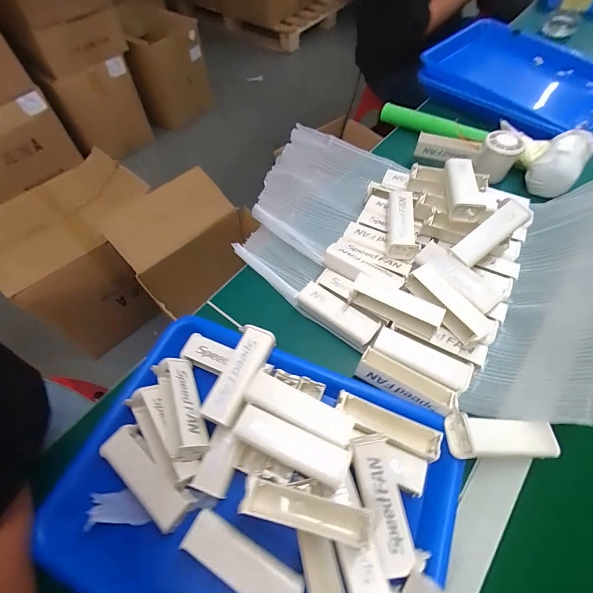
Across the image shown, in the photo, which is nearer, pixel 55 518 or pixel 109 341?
pixel 55 518

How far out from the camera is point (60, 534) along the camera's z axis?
0.859 ft

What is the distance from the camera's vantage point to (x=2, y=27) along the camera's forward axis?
1.253 m

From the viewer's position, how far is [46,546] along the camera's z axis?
255 millimetres

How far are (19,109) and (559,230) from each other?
1784mm

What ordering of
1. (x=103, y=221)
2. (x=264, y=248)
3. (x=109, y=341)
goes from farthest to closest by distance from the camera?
(x=109, y=341) → (x=103, y=221) → (x=264, y=248)

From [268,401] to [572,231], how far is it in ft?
1.441

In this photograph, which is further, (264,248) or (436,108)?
(436,108)

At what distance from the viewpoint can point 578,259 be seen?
38.9 centimetres

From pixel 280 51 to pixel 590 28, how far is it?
1.996 m

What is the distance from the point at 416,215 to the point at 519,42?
1.720 ft

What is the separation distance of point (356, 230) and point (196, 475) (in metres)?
0.355

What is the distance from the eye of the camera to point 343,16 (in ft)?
7.105

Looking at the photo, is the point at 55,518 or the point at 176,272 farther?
the point at 176,272

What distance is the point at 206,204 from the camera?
0.982 metres

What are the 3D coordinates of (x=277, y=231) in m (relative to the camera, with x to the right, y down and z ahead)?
(-0.030, -0.094, 0.463)

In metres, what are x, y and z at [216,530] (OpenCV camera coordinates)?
(-0.071, 0.205, 0.266)

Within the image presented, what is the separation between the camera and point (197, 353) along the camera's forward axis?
35.0cm

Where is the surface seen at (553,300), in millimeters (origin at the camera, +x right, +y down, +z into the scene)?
(300, 6, 378)

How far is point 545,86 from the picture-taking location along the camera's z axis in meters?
0.676

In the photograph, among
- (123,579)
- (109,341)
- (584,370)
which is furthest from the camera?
(109,341)

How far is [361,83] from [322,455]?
1.336 meters

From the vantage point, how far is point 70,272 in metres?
0.813
